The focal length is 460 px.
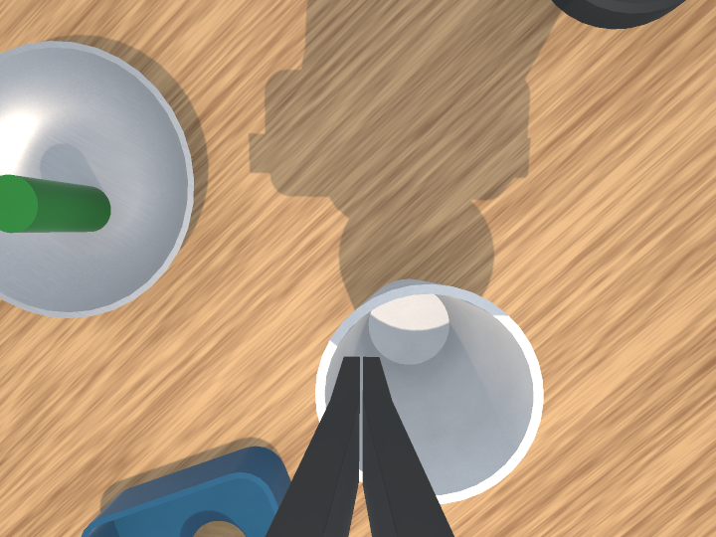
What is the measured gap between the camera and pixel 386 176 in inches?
9.54

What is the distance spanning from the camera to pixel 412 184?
0.242 metres

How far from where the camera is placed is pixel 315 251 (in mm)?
248

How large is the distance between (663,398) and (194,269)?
10.38 inches

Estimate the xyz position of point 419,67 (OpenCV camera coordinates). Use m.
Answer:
(0.032, -0.104, 0.237)

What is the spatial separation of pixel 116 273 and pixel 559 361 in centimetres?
24.2

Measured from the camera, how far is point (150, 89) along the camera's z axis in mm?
216

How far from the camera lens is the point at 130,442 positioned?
0.263 metres

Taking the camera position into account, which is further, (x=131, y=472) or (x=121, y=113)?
(x=131, y=472)

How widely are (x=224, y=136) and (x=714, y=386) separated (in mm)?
293

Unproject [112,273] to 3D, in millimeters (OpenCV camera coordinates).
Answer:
(-131, 3, 245)

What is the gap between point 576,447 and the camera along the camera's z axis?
0.819 ft

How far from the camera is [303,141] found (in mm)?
243

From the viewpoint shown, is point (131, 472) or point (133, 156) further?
point (131, 472)

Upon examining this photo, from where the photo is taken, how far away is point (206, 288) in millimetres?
253

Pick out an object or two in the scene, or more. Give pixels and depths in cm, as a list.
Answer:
- cylinder (51, 206): 20.3 cm
- bowl (101, 148): 24.5 cm
- cup (446, 380): 21.4 cm

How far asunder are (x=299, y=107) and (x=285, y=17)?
0.046 m
